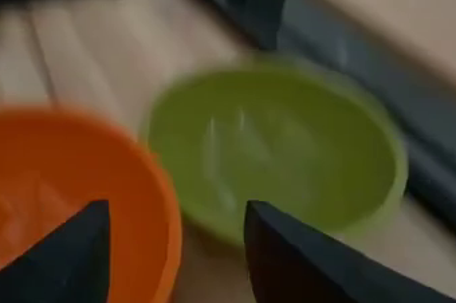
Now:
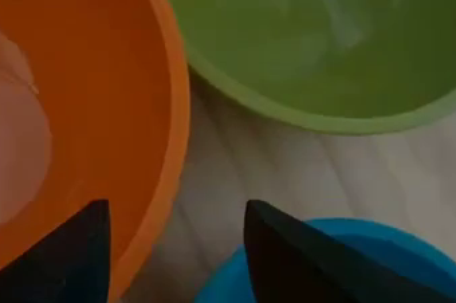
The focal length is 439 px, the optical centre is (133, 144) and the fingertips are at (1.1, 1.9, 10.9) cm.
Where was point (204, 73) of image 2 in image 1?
[200, 219]
